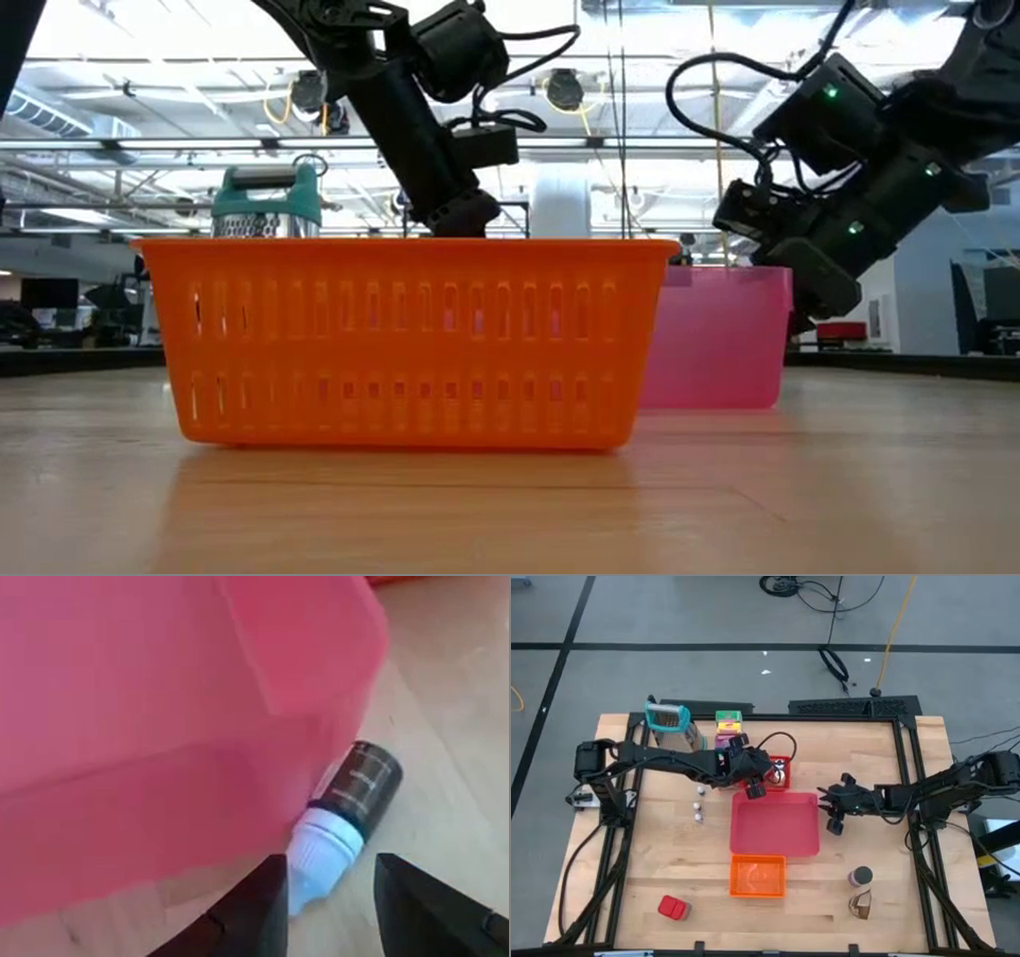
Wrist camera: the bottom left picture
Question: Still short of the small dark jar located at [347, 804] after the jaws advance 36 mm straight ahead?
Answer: no

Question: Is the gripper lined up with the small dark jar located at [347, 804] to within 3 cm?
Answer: yes

